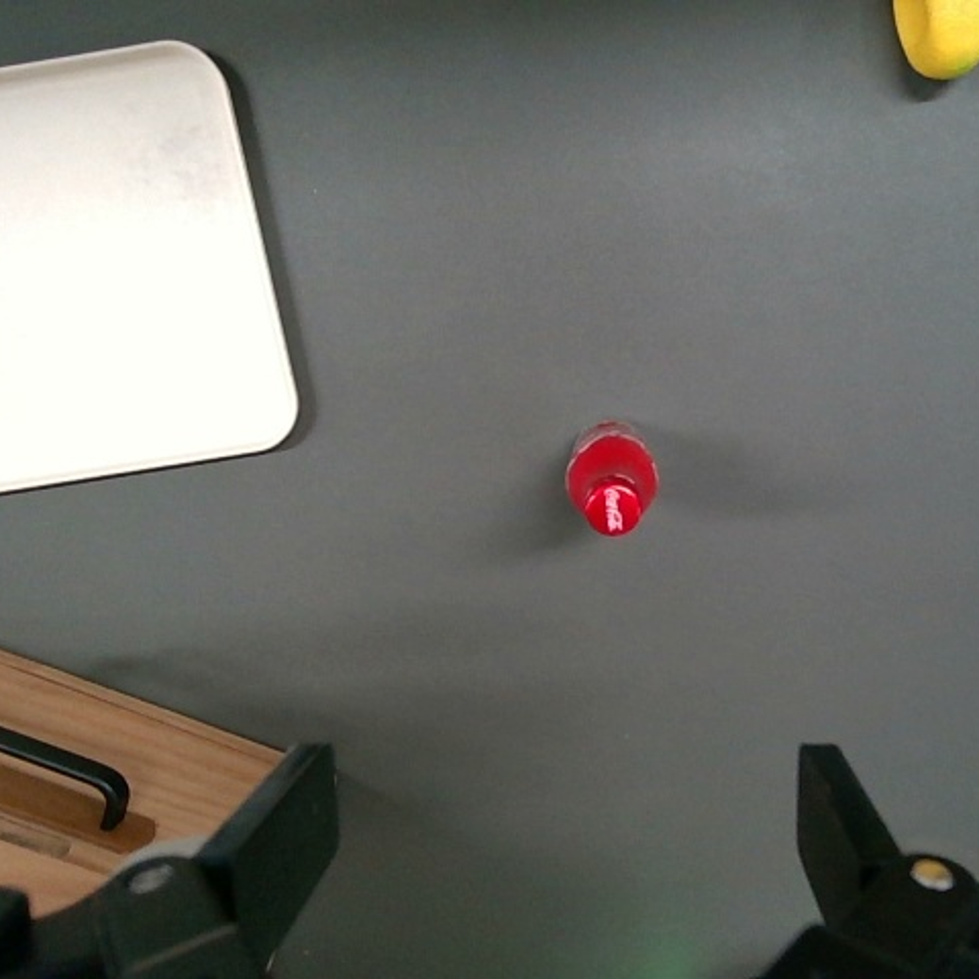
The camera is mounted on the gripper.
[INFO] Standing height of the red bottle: 6.8 inches.
